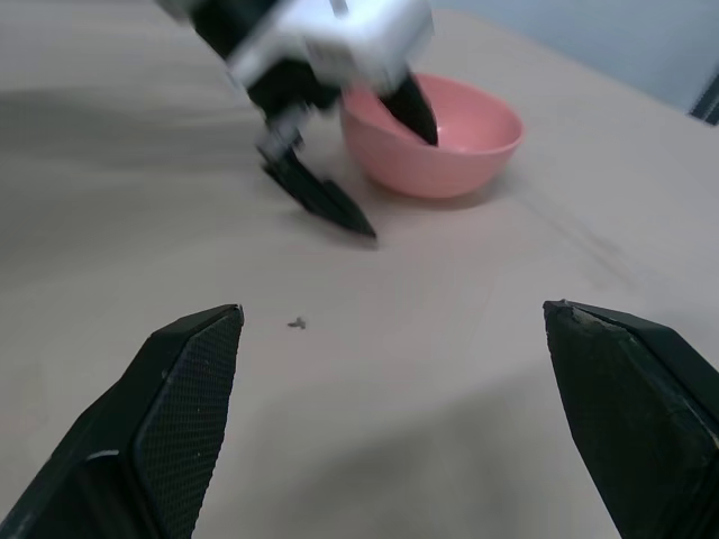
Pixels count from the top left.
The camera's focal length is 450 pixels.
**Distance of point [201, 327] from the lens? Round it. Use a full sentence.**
From the lens, point [201, 327] is about 0.08 m away.

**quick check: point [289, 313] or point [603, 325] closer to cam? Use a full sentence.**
For point [289, 313] versus point [603, 325], closer to the camera is point [603, 325].

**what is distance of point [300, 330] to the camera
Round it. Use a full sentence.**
The image puts point [300, 330] at a depth of 0.22 m.

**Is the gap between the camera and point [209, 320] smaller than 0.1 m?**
yes

